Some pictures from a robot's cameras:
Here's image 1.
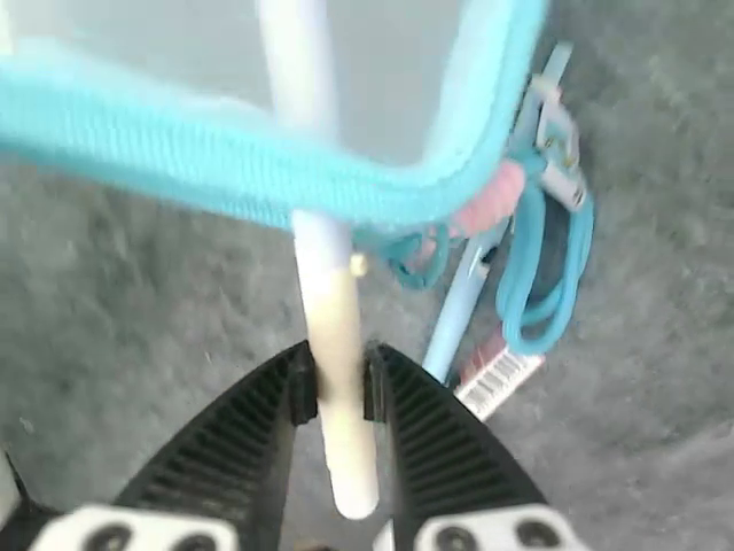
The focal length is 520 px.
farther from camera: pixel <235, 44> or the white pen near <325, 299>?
Pixel <235, 44>

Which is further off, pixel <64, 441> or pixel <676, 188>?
Pixel <64, 441>

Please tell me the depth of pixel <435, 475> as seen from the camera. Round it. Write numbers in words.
Nine centimetres

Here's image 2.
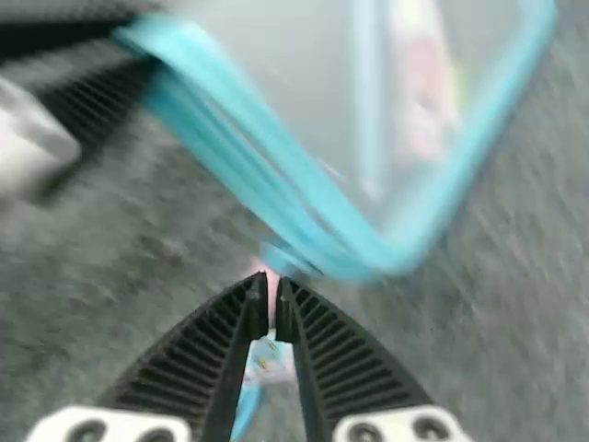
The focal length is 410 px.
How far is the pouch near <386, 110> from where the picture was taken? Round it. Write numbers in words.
Twenty-three centimetres

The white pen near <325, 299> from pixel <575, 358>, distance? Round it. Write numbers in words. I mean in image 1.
Thirteen centimetres

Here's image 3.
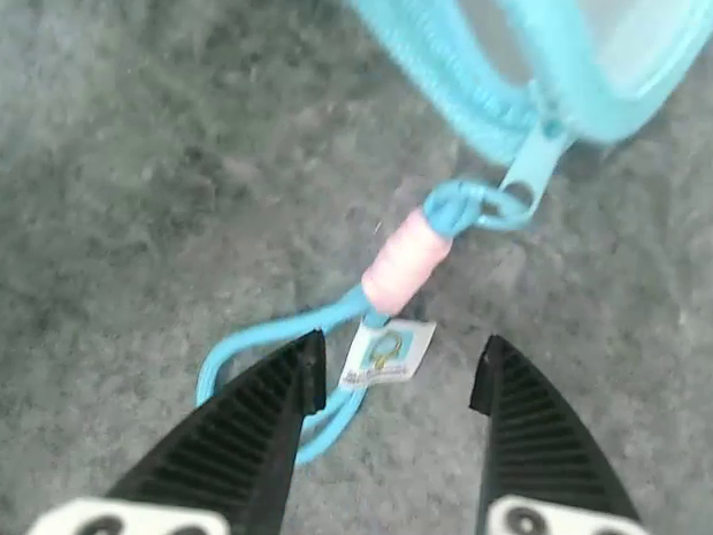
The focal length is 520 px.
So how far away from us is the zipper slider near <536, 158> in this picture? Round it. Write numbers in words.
Sixteen centimetres

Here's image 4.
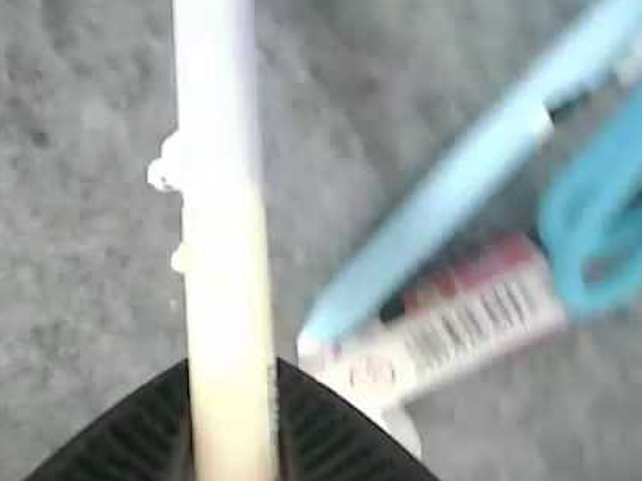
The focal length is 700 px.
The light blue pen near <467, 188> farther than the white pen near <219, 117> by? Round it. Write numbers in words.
Four centimetres

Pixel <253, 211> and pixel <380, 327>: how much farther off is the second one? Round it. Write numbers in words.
Four centimetres

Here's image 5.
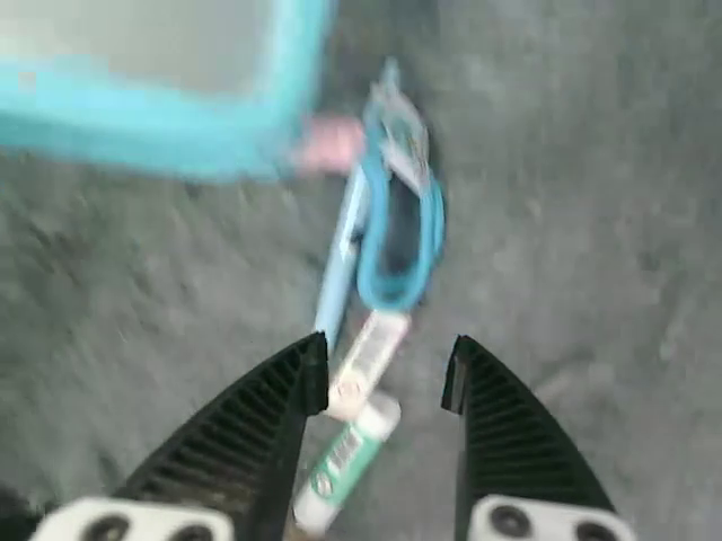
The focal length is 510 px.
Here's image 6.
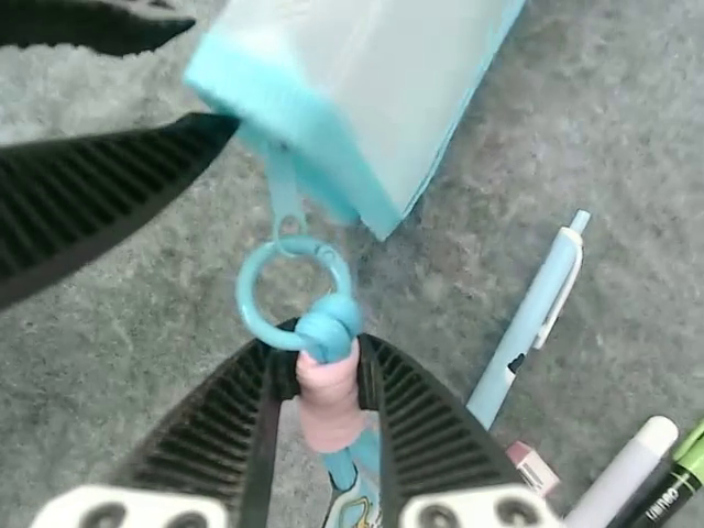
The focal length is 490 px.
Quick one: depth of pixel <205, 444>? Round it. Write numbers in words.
Nine centimetres

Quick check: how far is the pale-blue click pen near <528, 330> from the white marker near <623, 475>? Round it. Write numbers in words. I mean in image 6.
Seven centimetres

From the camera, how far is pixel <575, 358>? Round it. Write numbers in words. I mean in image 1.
Twenty-one centimetres

